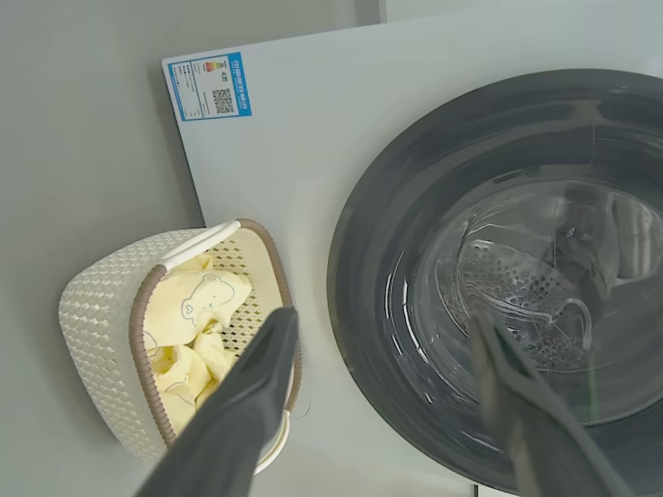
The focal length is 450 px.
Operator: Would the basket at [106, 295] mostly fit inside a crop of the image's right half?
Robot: No
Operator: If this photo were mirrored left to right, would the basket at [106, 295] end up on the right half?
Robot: Yes
